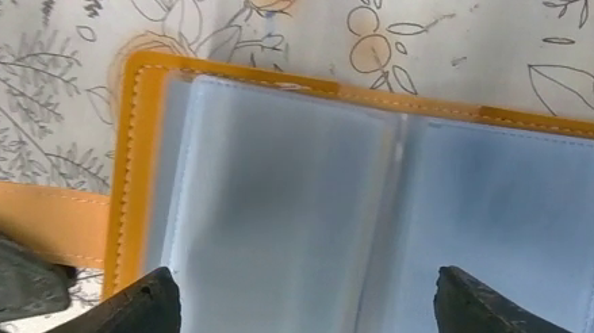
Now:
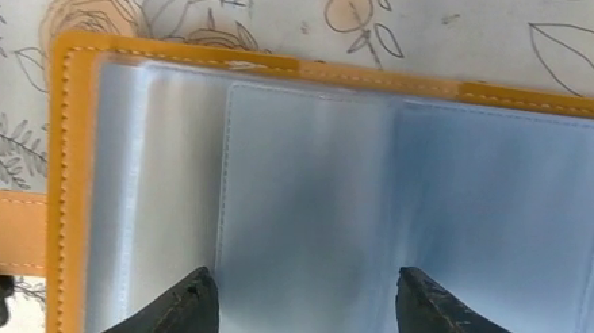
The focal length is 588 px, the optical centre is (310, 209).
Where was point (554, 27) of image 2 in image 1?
[549, 68]
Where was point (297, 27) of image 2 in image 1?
[325, 69]
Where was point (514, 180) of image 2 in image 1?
[514, 202]
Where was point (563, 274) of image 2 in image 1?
[560, 288]
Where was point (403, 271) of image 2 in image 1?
moved
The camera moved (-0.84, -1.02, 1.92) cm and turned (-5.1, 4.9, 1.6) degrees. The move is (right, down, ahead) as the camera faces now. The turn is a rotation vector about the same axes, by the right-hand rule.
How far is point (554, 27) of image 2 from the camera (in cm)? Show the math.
Match in image 1: (549, 68)
Lens distortion: small
With the camera's turn undone = (549, 68) rotated by (5.1, -4.9, -1.6) degrees = (493, 11)
Parallax in x = 493 − 554 = -61 px
Pixels from centre = 493 − 310 = 183 px
Depth = (focal length × move right − pixels from centre × move ahead) / parallax = (588 × (-0.84) − 183 × 1.92) / (-61) = (-493.92 − 351.36) / (-61) = -845.28 / (-61) = 13.9 cm
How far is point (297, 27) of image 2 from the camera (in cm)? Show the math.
Match in image 1: (325, 69)
Lens distortion: small
With the camera's turn undone = (325, 69) rotated by (5.1, -4.9, -1.6) degrees = (270, 12)
Parallax in x = 270 − 297 = -27 px
Pixels from centre = 270 − 310 = -40 px
Depth = (focal length × move right − pixels from centre × move ahead) / parallax = (588 × (-0.84) − (-40) × 1.92) / (-27) = (-493.92 − (-76.8)) / (-27) = -417.12 / (-27) = 15.4 cm
